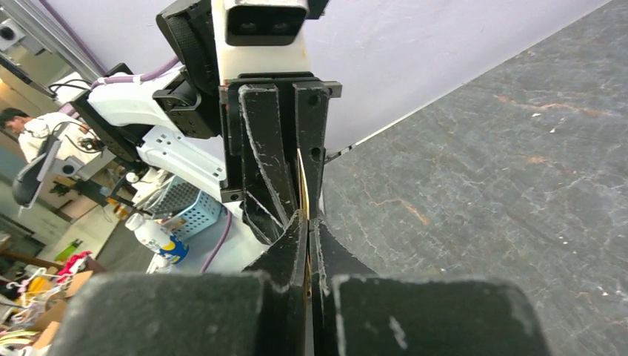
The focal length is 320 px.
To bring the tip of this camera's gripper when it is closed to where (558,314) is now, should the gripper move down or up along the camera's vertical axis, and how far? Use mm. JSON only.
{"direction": "down", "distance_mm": 113}

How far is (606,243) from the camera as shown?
32.1 centimetres

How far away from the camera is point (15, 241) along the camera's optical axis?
4.18m

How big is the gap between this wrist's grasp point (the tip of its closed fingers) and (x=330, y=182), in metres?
0.53

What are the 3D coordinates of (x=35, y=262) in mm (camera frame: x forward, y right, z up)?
(3690, -3215, -973)

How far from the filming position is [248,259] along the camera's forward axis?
0.66m

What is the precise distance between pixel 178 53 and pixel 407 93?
1.889 feet

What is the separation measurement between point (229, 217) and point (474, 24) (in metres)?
0.70

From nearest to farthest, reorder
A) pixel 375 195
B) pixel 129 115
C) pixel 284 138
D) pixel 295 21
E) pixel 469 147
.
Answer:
pixel 295 21
pixel 284 138
pixel 129 115
pixel 469 147
pixel 375 195

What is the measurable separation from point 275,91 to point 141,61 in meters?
0.63

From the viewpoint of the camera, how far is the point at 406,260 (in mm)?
443

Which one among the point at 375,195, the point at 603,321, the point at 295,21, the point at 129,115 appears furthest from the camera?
the point at 375,195

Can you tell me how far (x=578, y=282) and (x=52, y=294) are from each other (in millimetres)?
3110

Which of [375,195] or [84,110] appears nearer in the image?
[84,110]

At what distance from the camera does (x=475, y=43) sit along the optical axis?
662 millimetres

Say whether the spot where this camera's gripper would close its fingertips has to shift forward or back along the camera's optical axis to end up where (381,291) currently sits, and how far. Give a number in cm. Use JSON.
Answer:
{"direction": "back", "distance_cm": 11.6}

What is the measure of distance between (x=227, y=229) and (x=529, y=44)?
0.79 meters

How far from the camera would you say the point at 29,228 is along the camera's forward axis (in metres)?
4.35

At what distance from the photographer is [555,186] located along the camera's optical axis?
39.2 cm

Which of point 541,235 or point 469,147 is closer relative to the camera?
point 541,235

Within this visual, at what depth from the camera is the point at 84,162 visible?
2.536ft

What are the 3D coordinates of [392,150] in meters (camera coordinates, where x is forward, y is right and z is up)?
(0.632, 0.157, 0.056)

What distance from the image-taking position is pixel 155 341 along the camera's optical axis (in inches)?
1.19

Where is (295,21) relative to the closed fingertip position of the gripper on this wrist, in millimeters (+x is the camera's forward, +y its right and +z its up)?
(28, -8, 104)

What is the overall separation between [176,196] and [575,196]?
0.84 metres

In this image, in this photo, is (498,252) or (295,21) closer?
(295,21)

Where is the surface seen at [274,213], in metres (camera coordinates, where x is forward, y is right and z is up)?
(0.212, -0.025, -0.023)
